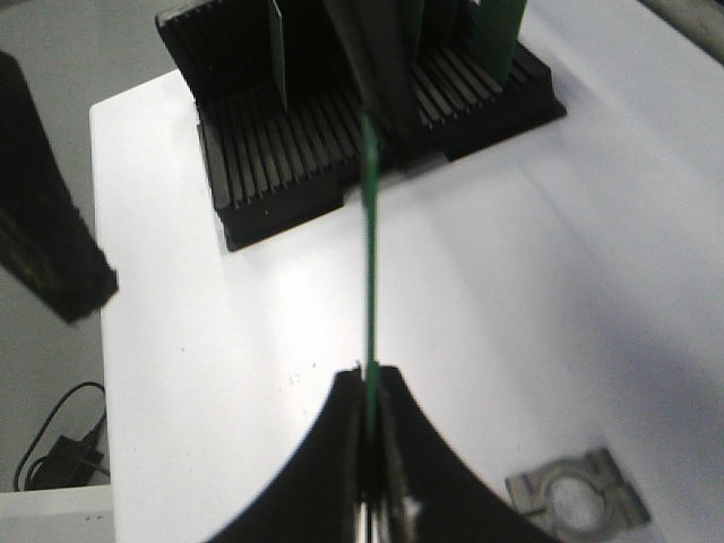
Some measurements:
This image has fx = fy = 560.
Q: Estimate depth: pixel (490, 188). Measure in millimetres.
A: 388 mm.
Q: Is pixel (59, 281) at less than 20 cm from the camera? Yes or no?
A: yes
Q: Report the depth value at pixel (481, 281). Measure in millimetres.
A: Somewhere near 350 mm.
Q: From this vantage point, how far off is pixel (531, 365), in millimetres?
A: Close to 313 mm.
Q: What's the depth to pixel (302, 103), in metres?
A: 0.44 m or so.
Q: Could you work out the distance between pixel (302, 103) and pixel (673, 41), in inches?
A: Straight line: 11 in.
